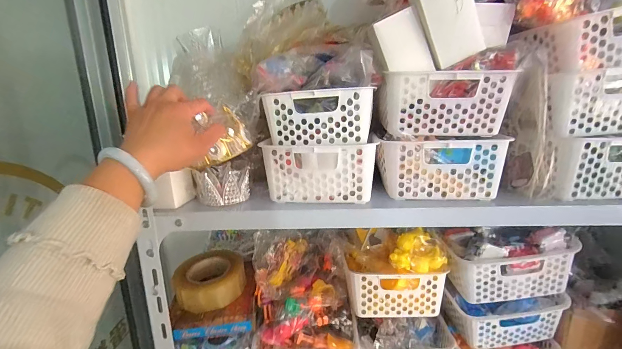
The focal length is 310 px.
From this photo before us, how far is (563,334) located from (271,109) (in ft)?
1.98

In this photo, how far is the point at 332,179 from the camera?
0.46m

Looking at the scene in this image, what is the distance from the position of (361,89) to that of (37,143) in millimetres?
843

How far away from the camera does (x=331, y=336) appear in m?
0.54

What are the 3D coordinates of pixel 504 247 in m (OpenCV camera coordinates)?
(0.300, 0.114, 0.479)

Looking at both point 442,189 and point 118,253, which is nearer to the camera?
point 118,253

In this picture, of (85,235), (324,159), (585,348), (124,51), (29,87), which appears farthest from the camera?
(29,87)

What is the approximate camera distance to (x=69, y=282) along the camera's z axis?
27.0 cm

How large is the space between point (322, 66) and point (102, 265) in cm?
36.8

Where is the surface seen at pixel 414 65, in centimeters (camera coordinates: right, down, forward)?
(14.6, -15.4, 43.4)

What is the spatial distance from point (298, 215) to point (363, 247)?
0.17m

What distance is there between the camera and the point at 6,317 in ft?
0.78

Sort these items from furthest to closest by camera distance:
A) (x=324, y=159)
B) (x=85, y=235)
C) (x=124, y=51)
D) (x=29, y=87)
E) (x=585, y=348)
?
1. (x=29, y=87)
2. (x=124, y=51)
3. (x=585, y=348)
4. (x=324, y=159)
5. (x=85, y=235)

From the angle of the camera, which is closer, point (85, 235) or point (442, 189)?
point (85, 235)

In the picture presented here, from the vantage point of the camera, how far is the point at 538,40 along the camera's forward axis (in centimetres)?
44.8

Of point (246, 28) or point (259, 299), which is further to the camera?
point (259, 299)

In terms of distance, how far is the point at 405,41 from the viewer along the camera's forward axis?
1.390ft

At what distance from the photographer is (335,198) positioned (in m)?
0.47

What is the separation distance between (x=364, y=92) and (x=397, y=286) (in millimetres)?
318

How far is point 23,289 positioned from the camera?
24.8 centimetres

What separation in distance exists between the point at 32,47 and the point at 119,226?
2.359 feet

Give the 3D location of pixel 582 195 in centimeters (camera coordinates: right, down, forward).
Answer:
(39.3, 3.0, 44.7)

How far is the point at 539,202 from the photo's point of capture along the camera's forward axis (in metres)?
0.45
